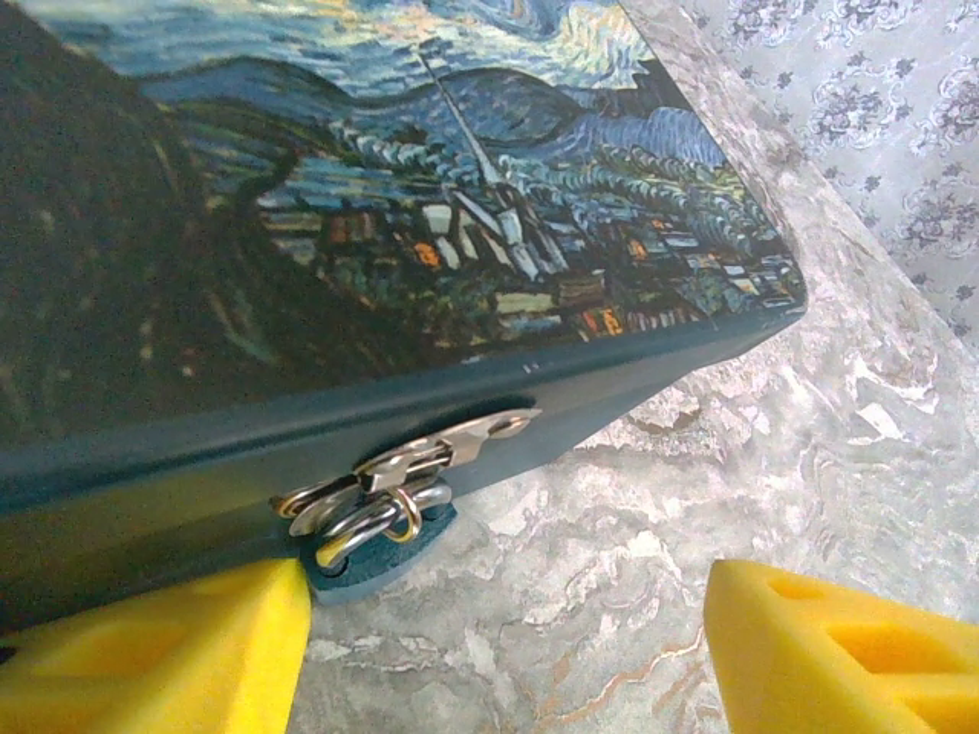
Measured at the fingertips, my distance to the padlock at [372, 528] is 1.0 inches.
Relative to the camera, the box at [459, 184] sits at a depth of 2.7 inches.
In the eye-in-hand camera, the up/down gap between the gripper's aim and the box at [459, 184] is 2.4 inches up.
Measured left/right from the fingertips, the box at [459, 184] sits 0.2 inches left.
